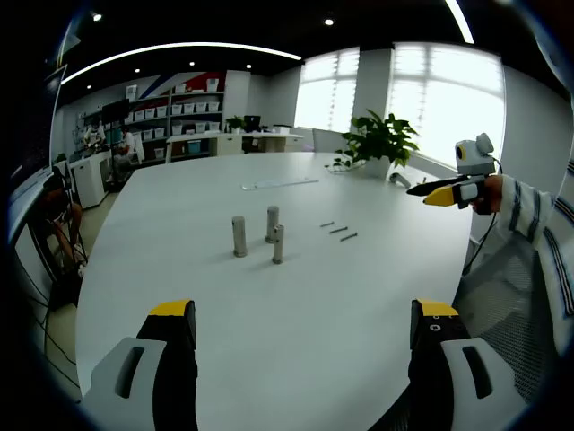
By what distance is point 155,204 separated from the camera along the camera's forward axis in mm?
407

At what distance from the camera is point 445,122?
64.09 inches

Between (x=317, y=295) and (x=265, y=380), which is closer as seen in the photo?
(x=265, y=380)

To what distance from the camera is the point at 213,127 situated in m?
4.30

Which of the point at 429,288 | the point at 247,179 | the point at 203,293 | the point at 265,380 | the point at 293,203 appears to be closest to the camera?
the point at 265,380

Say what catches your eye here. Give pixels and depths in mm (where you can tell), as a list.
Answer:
- dark ceiling [224, 22]
- curved light strip [197, 44]
- potted plant [377, 144]: 853 mm

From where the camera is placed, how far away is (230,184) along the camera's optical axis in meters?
0.58

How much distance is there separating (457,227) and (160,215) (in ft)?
2.97

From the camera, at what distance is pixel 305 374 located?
0.14 meters

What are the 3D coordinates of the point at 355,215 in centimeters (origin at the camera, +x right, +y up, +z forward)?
(14.4, 0.9, 47.5)

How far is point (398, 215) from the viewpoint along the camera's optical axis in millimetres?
522

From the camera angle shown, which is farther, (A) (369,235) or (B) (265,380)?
(A) (369,235)

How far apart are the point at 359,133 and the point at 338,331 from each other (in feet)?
3.37

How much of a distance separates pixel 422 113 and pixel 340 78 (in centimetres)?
180.6

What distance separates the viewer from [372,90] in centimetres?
228.7

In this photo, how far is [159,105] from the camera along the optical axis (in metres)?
3.31

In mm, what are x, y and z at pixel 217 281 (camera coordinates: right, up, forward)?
(-115, -87, 238)

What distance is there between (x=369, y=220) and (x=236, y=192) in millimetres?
373
